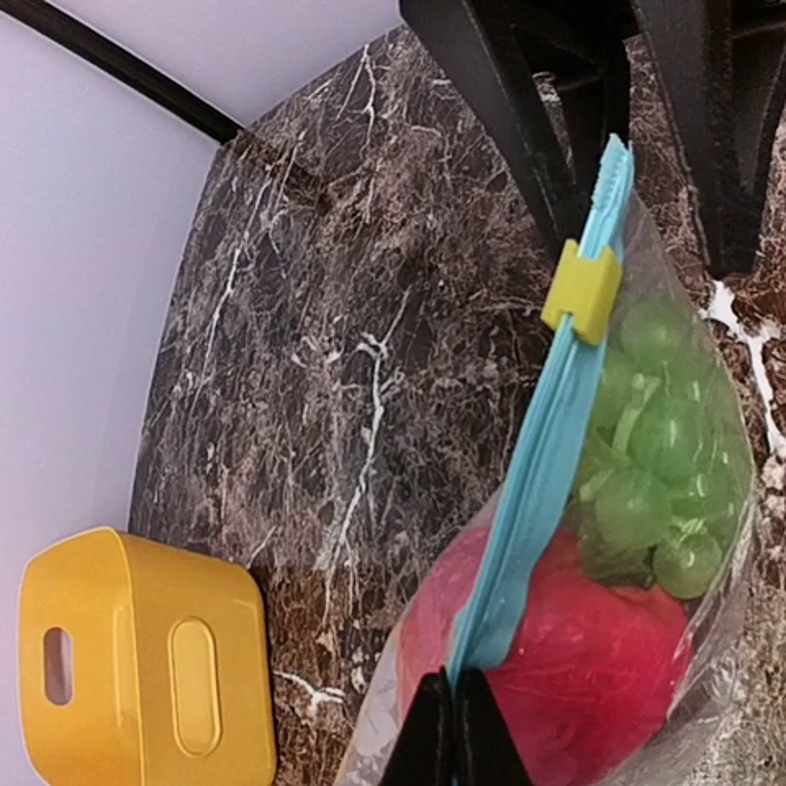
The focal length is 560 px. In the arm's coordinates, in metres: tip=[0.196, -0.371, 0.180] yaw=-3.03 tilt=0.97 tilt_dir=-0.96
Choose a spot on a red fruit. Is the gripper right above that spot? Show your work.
Red fruit: at (591, 672)
Going straight down, the gripper lands at: (669, 633)
Error right in the image ≈ 0.018 m, after correcting for the viewing angle (in raw pixels, the point is left of the landing spot)
Error up in the image ≈ 0.002 m
Image right, in the arm's axes = (cos(yaw), sin(yaw)) = (cos(-3.03), sin(-3.03)) = (-0.994, -0.111)
Image up, in the arm's axes = (-sin(yaw), cos(yaw)) = (0.111, -0.994)
Move = error right · image right + error up · image up = 0.018 · (-0.994, -0.111) + 0.002 · (0.111, -0.994) = (-0.018, -0.004) m
Goal = tip + move = (0.196, -0.371) + (-0.018, -0.004) = (0.178, -0.375) m
Distance to move = √((-0.018)² + (-0.004)²) = 0.018 m
Lined up (within 0.02 m)? 0.018 < 0.02, so yes
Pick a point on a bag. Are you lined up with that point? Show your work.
Bag: at (591, 588)
Going straight down, the gripper lands at: (669, 633)
Error right in the image ≈ 0.018 m, after correcting for the viewing angle (in raw pixels, the point is left of the landing spot)
Error up in the image ≈ 0.019 m
Image right, in the arm's axes = (cos(yaw), sin(yaw)) = (cos(-3.03), sin(-3.03)) = (-0.994, -0.111)
Image up, in the arm's axes = (-sin(yaw), cos(yaw)) = (0.111, -0.994)
Move = error right · image right + error up · image up = 0.018 · (-0.994, -0.111) + 0.019 · (0.111, -0.994) = (-0.016, -0.021) m
Goal = tip + move = (0.196, -0.371) + (-0.016, -0.021) = (0.180, -0.392) m
Distance to move = √((-0.016)² + (-0.021)²) = 0.026 m
Lined up (within 0.02 m)? 0.026 ≥ 0.02, so no
